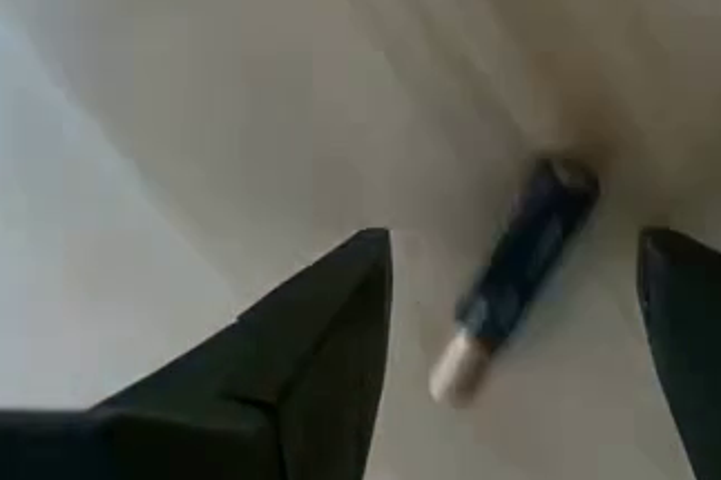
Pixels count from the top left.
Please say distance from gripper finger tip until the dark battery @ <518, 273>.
0.2 cm.
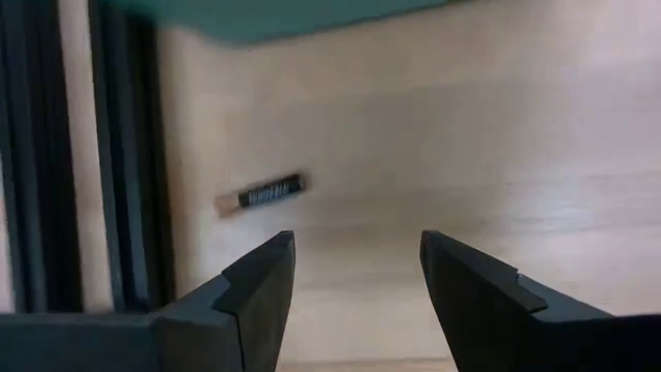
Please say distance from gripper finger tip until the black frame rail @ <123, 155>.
12.5 cm.
